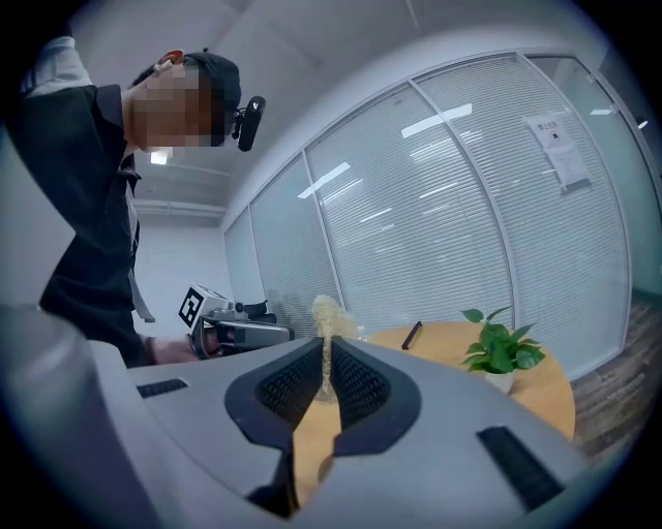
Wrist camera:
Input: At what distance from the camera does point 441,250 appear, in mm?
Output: Around 773 mm
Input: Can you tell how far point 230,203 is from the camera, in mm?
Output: Around 2393 mm
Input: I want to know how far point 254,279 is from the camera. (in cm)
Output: Around 203.6 cm
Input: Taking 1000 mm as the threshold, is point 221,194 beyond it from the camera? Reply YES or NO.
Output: YES
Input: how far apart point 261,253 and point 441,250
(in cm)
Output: Around 187.8 cm
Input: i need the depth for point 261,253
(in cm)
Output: Around 189.7 cm
